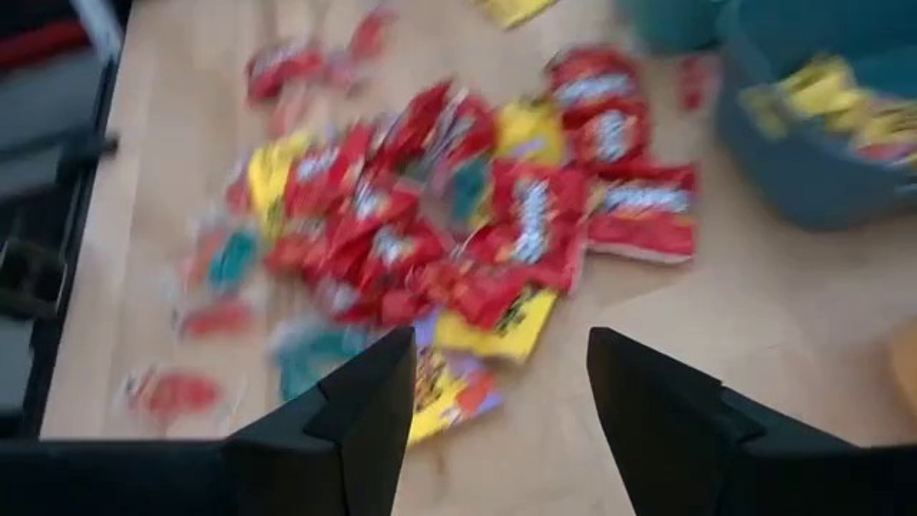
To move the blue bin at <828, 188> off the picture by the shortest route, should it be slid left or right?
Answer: right
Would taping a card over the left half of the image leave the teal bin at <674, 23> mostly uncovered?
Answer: yes
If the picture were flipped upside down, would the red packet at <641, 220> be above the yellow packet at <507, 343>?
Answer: no
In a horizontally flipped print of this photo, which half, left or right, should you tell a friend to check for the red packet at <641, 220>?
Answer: left
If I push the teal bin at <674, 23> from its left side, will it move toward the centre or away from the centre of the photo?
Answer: away from the centre
